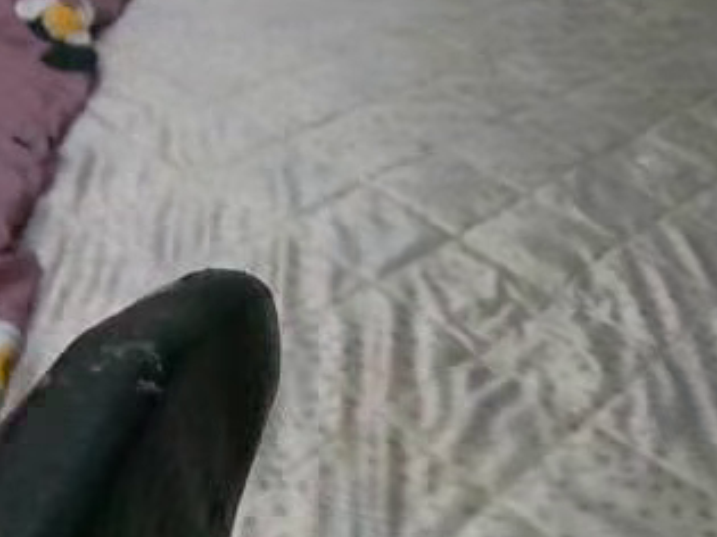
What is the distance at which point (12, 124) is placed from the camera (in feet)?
2.61

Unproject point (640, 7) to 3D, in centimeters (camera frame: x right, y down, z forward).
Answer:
(37.3, -34.8, 119.4)

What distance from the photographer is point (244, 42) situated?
991 mm

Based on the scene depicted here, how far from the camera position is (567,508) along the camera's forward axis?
539 millimetres

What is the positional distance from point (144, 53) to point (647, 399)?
60.2 cm

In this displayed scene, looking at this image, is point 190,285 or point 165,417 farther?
point 190,285

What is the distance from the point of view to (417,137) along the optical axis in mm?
867

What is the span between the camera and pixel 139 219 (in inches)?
28.93

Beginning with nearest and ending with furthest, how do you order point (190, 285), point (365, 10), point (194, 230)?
point (190, 285) → point (194, 230) → point (365, 10)

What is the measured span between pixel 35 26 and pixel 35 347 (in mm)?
408

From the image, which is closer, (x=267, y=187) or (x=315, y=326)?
(x=315, y=326)

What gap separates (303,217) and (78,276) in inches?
6.77

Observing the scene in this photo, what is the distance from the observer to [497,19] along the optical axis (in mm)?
1107

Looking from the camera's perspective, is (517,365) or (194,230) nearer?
(517,365)

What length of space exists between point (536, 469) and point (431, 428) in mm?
70

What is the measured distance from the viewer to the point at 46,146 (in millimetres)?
783

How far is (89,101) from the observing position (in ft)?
2.85

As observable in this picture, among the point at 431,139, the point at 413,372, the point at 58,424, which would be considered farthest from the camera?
the point at 431,139

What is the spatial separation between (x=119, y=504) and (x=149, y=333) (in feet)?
0.06

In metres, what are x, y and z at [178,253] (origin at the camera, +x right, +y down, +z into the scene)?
(-0.129, -0.011, 0.705)

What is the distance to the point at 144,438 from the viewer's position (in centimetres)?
7.1

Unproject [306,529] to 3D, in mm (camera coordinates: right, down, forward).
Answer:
(-28, 143, 521)

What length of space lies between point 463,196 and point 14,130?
36.2 centimetres
